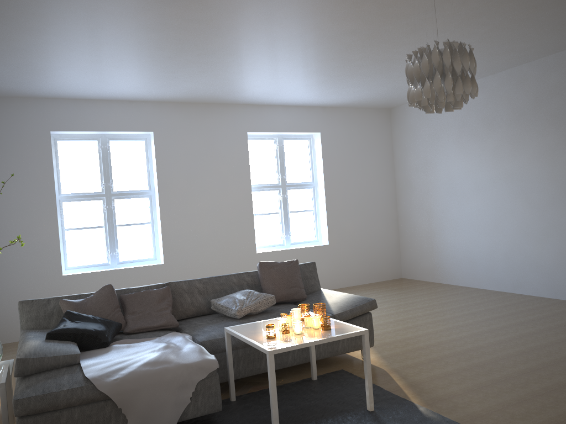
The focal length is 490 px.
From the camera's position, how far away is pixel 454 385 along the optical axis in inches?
130

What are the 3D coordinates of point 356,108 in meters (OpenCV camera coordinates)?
(1.17, -1.76, 7.74)

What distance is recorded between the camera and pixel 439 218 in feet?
23.8

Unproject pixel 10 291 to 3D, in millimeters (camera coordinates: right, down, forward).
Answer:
(-3096, 818, 5562)

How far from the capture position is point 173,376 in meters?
2.79

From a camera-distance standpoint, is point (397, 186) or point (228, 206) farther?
point (397, 186)

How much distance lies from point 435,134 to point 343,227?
1929 mm

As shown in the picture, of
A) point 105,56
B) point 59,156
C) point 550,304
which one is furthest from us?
point 59,156

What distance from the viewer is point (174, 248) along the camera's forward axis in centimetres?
641

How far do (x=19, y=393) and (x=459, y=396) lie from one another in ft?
8.45

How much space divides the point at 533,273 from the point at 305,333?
4.11 m

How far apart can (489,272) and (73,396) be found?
18.1ft

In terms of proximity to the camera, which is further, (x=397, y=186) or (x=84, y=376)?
(x=397, y=186)

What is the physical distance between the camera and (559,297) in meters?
5.65

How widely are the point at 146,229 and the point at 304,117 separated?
2815 millimetres

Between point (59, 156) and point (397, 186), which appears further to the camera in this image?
point (397, 186)

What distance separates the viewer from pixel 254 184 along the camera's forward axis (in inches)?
283

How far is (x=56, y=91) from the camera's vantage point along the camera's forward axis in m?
5.51

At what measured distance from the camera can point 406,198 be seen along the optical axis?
7856 mm

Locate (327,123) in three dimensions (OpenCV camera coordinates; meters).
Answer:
(0.68, -1.47, 7.49)

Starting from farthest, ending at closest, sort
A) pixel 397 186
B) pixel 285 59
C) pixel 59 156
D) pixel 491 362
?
pixel 397 186
pixel 59 156
pixel 285 59
pixel 491 362

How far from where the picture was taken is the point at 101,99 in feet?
19.7

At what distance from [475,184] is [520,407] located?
421 centimetres
